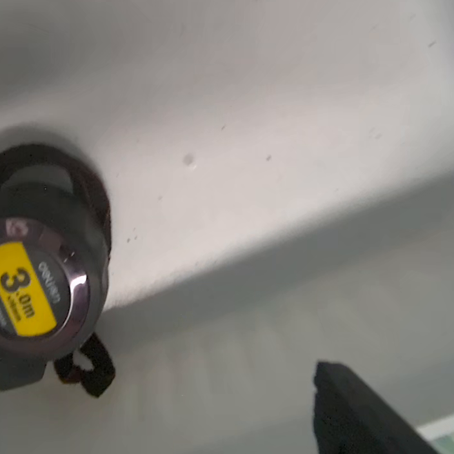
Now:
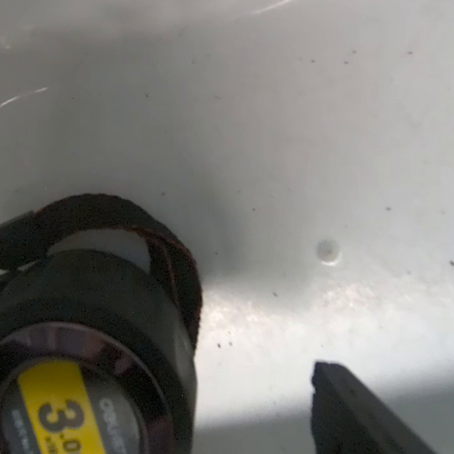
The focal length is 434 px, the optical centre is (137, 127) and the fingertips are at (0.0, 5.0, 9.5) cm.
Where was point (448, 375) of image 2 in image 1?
[278, 234]
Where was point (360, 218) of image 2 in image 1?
[206, 137]
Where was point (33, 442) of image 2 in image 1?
out of view
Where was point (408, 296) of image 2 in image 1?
[244, 184]
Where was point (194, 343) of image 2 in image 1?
[108, 237]
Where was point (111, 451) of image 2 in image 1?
[50, 298]
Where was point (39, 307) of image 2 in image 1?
out of view
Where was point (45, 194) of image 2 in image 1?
out of view
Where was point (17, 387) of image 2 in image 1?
out of view
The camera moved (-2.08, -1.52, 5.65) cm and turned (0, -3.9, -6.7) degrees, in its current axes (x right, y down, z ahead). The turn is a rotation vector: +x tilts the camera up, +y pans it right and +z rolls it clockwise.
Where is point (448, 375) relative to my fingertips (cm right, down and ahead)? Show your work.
In image 1: (278, 234)
Lens distortion: small
Without the rotation = (278, 234) rotated by (0, 3.9, 6.7) degrees = (297, 254)
Disparity in x = 297 - 448 = -151 px
Pixels from centre = 297 - 137 = 160 px
Depth = (focal length × move right - pixels from centre × move ahead) / disparity = (434 × (-2.08) - 160 × 5.65) / (-151) = (-902.72 - 904) / (-151) = -1806.72 / (-151) = 12.0 cm
Right of the camera ≈ 8.6 cm
Down from the camera ≈ 6.4 cm
Offset = (right, down, depth) - fingertips = (8.6, 6.4, 12.0) - (0.0, 5.0, 9.5) = (8.6, 1.4, 2.5) cm
Is that point where the fingertips would close? no
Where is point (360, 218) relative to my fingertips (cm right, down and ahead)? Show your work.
In image 1: (206, 137)
Lens distortion: small
Without the rotation = (206, 137) rotated by (0, 3.9, 6.7) degrees = (235, 147)
Disparity in x = 235 - 360 = -125 px
Pixels from centre = 235 - 137 = 98 px
Depth = (focal length × move right - pixels from centre × move ahead) / disparity = (434 × (-2.08) - 98 × 5.65) / (-125) = (-902.72 - 553.7) / (-125) = -1456.42 / (-125) = 11.7 cm
Right of the camera ≈ 6.0 cm
Down from the camera ≈ 2.3 cm
Offset = (right, down, depth) - fingertips = (6.0, 2.3, 11.7) - (0.0, 5.0, 9.5) = (6.0, -2.7, 2.2) cm
Is that point where the fingertips would close? no
